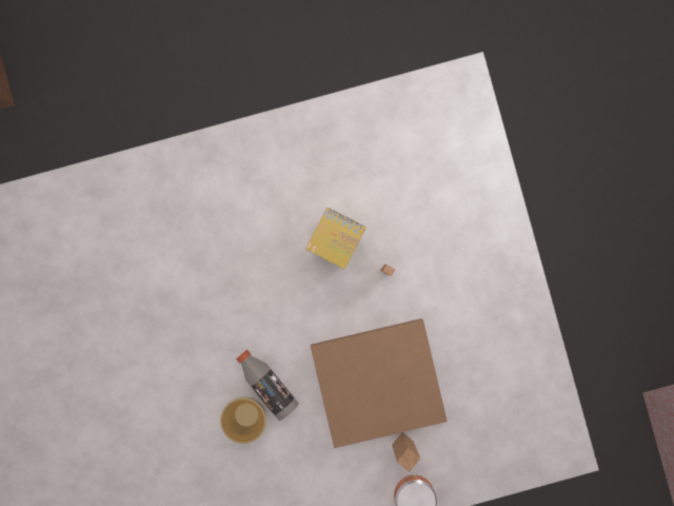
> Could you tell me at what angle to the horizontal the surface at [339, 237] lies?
0 degrees
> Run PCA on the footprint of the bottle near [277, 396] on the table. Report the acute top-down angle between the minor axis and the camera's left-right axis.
40 degrees
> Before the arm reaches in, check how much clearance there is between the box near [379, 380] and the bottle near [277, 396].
1.9 inches
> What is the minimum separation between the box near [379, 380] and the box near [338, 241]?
5.6 inches
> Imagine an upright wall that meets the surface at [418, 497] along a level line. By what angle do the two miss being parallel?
90 degrees
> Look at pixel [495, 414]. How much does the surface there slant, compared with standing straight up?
90 degrees
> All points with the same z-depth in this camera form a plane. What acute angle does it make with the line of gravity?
90 degrees
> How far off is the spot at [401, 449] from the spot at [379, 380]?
5.5 inches
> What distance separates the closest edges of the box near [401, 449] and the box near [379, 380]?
0.4 inches
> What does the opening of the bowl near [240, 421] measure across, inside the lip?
3.4 inches
